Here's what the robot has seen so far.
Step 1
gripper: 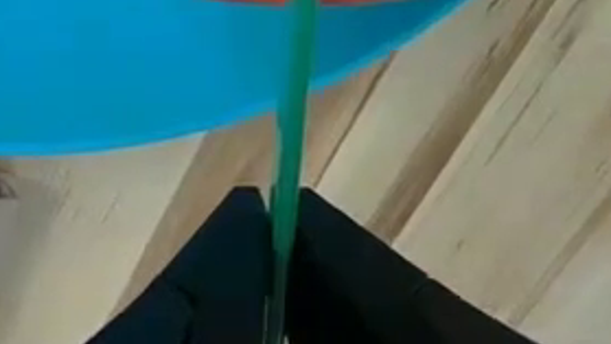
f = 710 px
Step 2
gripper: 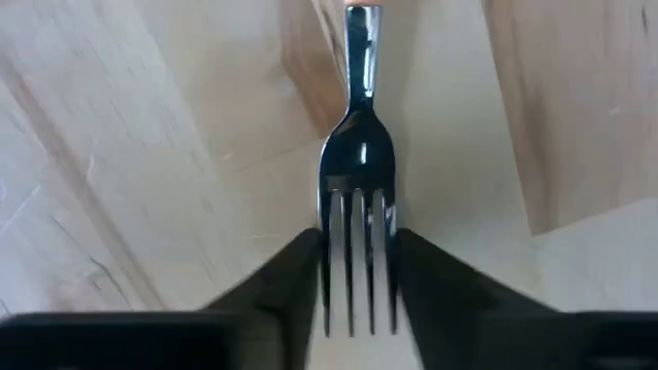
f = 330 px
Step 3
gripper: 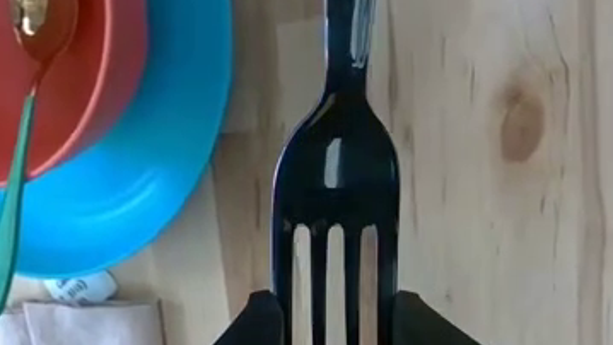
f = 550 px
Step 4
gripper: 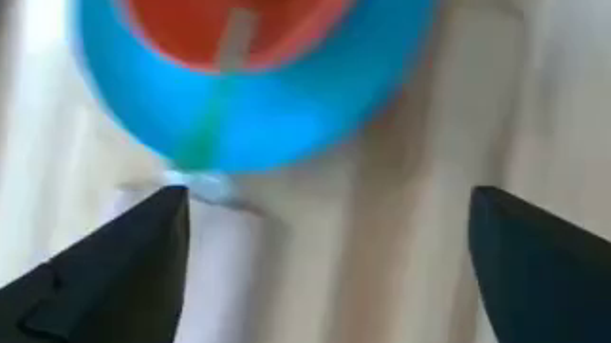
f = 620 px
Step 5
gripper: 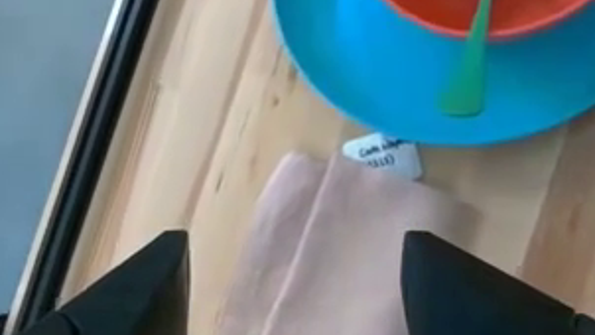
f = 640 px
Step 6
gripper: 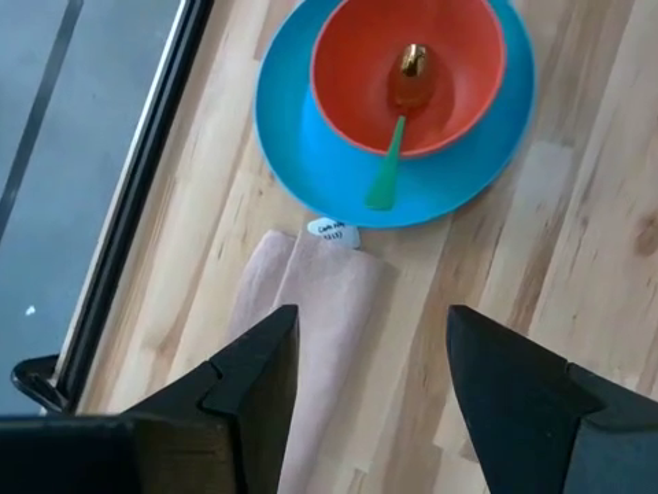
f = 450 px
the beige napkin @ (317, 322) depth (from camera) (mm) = 412
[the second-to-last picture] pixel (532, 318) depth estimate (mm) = 76
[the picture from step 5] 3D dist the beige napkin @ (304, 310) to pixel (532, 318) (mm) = 360
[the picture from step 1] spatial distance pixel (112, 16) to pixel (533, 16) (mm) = 136
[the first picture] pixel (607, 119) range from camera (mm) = 265
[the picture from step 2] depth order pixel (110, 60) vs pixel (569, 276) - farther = pixel (569, 276)
